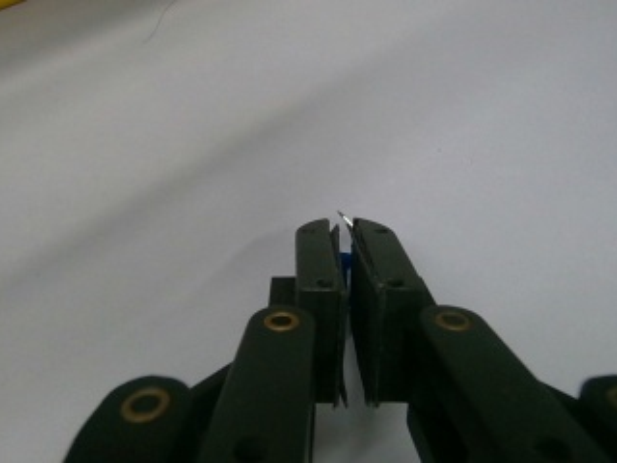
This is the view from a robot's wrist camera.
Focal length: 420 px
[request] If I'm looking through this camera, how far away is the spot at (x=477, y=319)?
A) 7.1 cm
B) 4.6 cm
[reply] A
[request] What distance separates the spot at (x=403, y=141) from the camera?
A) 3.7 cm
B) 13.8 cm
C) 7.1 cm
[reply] B
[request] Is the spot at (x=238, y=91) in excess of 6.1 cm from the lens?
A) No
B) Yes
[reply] B
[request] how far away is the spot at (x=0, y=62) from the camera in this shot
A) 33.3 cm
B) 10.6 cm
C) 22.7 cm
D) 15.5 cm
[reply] D
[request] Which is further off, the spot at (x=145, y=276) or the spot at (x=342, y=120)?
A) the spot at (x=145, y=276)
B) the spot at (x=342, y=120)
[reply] B
